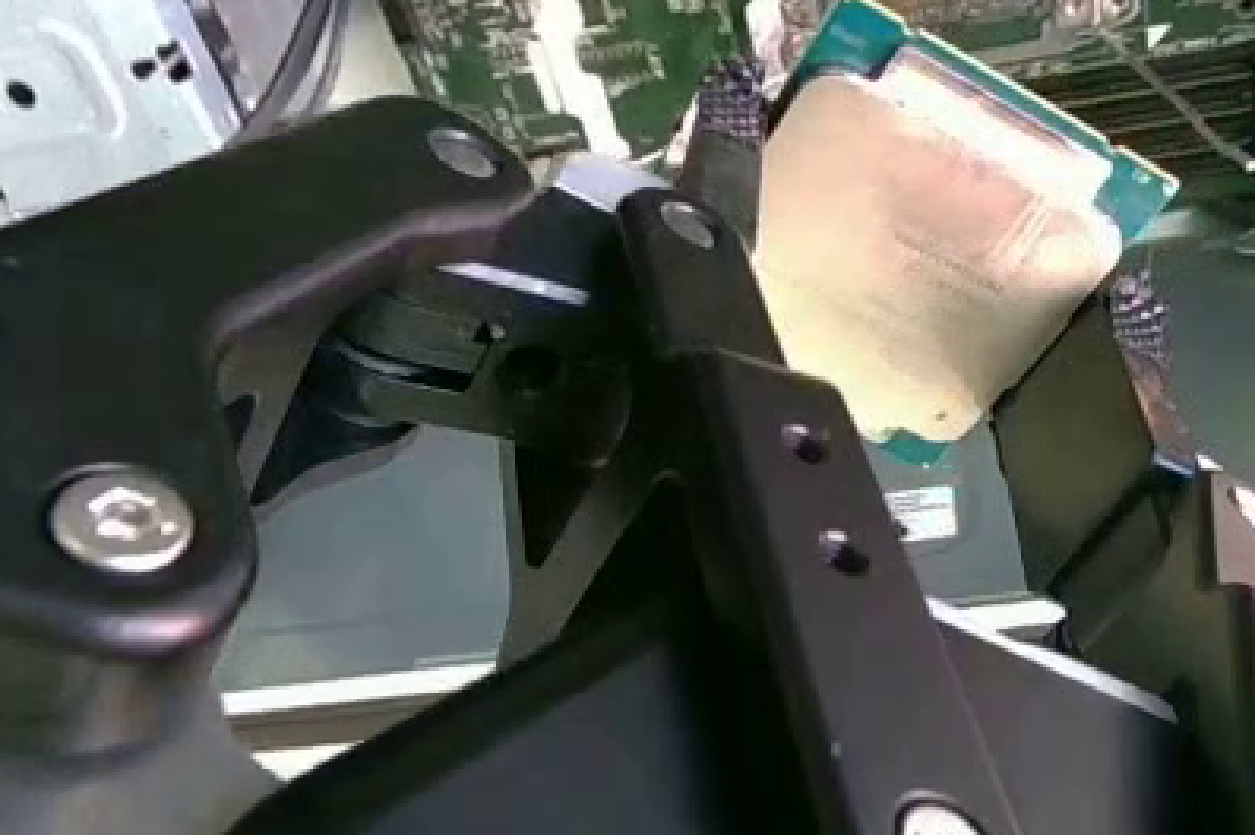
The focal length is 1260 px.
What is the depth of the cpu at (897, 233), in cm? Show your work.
Physical size ≈ 4.0 cm
Endpoints: (764, 153), (1059, 331)
Size in pixels = √((1059 − 764)² + (331 − 153)²) = 345 px
Depth = focal length × physical size / size in pixels = 1260 × 4.0 / 345 = 14.6 cm
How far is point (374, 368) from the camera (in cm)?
9.9
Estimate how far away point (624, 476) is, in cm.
9.4
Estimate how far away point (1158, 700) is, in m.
0.10
